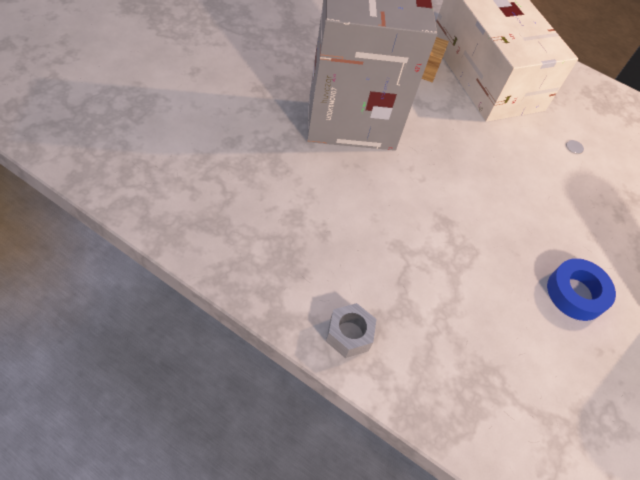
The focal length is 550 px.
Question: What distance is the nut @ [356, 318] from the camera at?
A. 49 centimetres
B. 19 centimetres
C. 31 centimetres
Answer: A

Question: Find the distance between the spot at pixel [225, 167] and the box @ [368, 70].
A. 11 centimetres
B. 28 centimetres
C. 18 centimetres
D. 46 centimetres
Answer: C

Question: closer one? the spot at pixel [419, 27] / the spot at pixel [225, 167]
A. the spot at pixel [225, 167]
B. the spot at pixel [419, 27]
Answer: B

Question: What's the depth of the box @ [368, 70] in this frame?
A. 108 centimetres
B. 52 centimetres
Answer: B

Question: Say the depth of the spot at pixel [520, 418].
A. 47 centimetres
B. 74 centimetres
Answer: A

